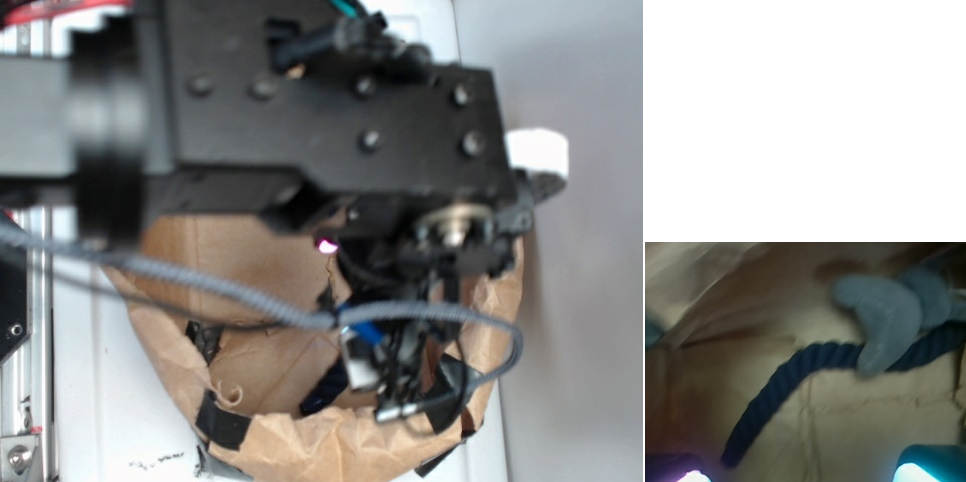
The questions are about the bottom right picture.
[request] What's the depth to the surface at x=878, y=456? Report lengths in metres. Answer in a sentence.
[reply] The surface at x=878, y=456 sits about 0.167m away.
[request] Please tell me the depth of the surface at x=723, y=363 as seen from the camera. Report lengths in metres. Tell me briefly.
[reply] Roughly 0.173m.
[request] What's the depth of the surface at x=816, y=466 in this frame? Report lengths in metres. Tell me briefly.
[reply] 0.166m, roughly.
[request] what depth is the grey plush toy at x=896, y=314 at
Report lengths in metres. Tell me briefly.
[reply] Around 0.129m.
[request] Let me check the distance from the grey plush toy at x=896, y=314 to the surface at x=694, y=249. Report lengths in metres. Tell me briefly.
[reply] Close to 0.099m.
[request] Work out how far the surface at x=775, y=420 is from the camera's viewpoint. Report lengths in metres. Tell me briefly.
[reply] Close to 0.170m.
[request] Is the surface at x=847, y=353 nearer to the point the photo was taken from than the surface at x=694, y=249? Return a boolean.
[reply] False
[request] Tell me how far into the scene the surface at x=822, y=443 sits, measured from the camera. Report lengths in metres. Answer in a sentence.
[reply] That's 0.169m.
